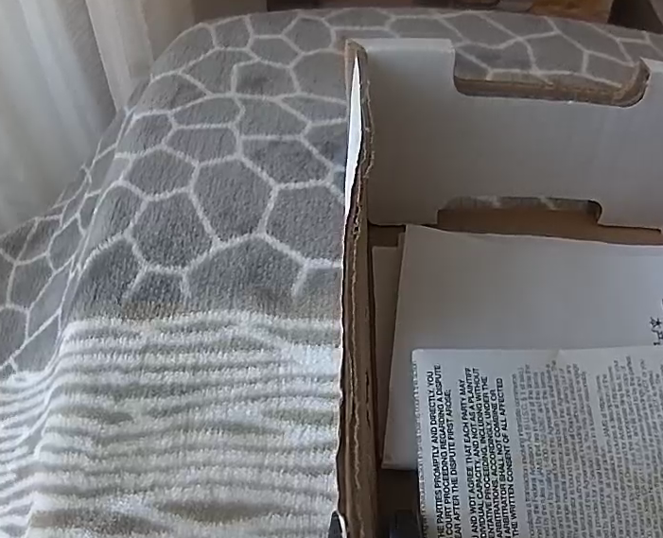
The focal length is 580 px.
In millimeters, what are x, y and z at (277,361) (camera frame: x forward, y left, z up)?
(156, 15, -25)

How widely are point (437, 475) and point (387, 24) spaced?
0.221 m

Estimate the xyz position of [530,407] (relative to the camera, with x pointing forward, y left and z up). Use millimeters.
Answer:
(126, -46, -31)

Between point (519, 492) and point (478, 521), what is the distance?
12 mm

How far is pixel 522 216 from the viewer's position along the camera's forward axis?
0.563ft

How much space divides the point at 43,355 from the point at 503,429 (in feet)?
0.570

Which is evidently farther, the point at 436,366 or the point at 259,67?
the point at 259,67

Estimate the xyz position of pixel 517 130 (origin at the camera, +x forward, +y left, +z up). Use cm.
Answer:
(15.0, -4.9, 3.9)

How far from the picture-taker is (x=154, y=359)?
0.159 m

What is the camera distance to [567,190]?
163mm

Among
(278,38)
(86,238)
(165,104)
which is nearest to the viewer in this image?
(86,238)

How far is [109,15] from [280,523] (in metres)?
0.263

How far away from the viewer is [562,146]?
6.01 inches

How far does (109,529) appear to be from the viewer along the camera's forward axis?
129 mm

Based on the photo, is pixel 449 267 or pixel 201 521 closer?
pixel 201 521

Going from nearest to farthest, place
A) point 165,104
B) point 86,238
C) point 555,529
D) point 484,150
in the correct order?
point 555,529 → point 484,150 → point 86,238 → point 165,104

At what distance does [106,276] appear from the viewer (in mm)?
181

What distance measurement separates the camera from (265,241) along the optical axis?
0.183 metres

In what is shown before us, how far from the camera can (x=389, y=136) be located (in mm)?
154

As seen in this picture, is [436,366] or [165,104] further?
[165,104]

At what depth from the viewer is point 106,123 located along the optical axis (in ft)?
1.200

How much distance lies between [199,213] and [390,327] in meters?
0.082
